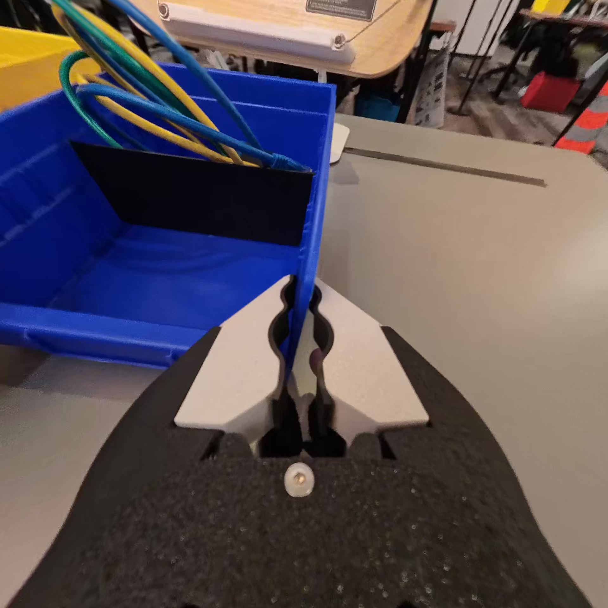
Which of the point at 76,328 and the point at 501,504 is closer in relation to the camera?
the point at 501,504

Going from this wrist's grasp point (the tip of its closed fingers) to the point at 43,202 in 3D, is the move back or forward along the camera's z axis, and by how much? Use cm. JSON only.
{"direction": "forward", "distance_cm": 3.6}

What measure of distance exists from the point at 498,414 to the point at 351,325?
15.3cm

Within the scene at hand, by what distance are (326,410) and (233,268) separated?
0.188 m

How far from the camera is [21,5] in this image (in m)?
0.797

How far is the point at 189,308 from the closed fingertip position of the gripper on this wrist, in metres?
0.107

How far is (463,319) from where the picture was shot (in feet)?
0.725

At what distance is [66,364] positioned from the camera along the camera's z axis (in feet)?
0.569

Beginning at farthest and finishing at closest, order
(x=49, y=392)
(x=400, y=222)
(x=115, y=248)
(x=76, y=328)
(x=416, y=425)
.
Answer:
(x=400, y=222), (x=115, y=248), (x=49, y=392), (x=76, y=328), (x=416, y=425)

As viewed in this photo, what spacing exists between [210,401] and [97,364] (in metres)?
0.158

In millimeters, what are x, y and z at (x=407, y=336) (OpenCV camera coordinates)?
(84, 27, 206)

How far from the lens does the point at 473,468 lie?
0.055 m

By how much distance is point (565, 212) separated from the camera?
1.122 ft

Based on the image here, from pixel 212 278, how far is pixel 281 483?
0.659 ft

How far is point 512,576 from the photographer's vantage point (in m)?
0.039

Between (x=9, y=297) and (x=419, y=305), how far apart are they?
30.8 cm

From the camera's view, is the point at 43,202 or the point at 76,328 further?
the point at 43,202

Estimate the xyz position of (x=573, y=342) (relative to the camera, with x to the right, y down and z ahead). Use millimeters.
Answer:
(225, 32, 214)

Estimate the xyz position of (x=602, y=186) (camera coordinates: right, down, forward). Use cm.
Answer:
(46.7, -18.4, 40.0)

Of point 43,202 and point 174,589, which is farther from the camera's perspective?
point 43,202

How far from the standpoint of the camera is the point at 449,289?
0.791ft

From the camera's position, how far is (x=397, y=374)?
0.076 meters

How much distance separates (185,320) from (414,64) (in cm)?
244.6

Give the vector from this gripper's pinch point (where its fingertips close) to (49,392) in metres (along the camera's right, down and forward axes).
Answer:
(-0.160, 0.071, 0.009)

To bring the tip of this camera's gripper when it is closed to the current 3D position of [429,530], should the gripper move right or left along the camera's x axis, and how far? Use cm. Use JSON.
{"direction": "right", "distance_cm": 2.2}

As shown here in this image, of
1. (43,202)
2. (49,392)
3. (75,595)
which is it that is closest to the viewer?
(75,595)

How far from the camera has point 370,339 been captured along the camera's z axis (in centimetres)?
8.9
